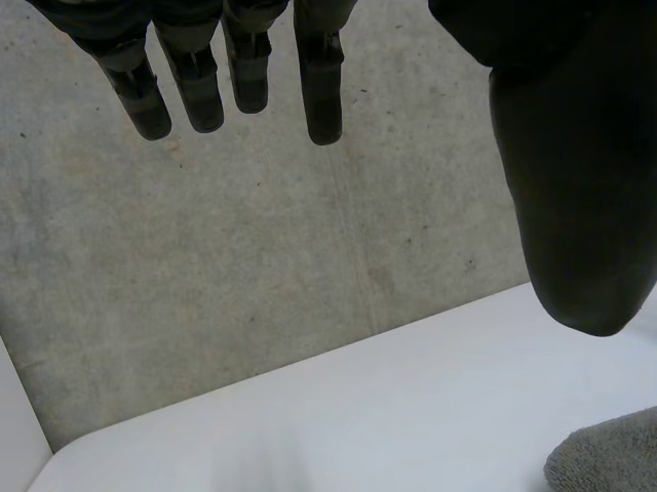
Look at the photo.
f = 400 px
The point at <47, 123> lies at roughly 58.1 cm from the camera.
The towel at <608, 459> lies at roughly 30.6 cm from the camera.
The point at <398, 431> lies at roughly 46.6 cm from the camera.
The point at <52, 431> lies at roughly 63.7 cm from the camera.
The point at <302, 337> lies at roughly 71.5 cm from the camera.
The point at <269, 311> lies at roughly 69.5 cm from the camera.
